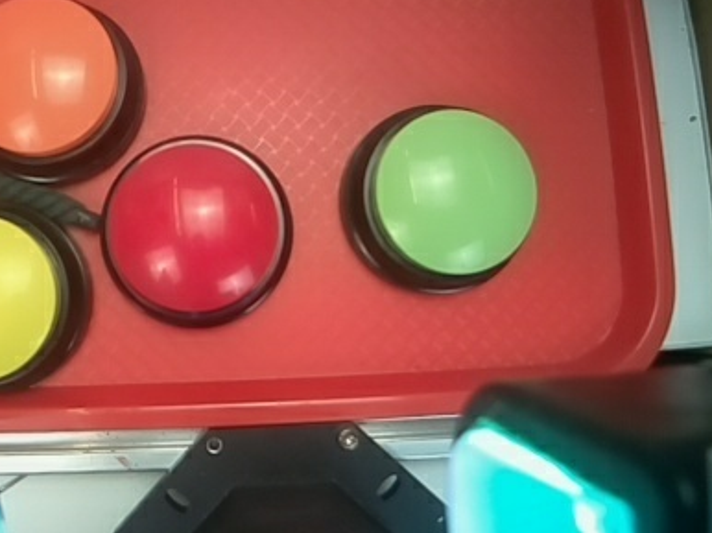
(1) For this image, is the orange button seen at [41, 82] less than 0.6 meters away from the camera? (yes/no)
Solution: yes
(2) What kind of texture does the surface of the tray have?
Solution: a crisscross, woven-looking texture
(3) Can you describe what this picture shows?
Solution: Four round, dome-topped buttons with dark bases sit on a red tray, with parts of a dark gripper visible along the bottom edge.
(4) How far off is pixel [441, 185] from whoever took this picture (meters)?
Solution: 0.271
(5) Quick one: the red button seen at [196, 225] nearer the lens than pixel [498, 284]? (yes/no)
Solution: yes
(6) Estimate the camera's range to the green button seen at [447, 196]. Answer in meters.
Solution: 0.271
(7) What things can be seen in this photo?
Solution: orange, yellow, red and green buttons, a red tray, a dark cord, and black gripper parts
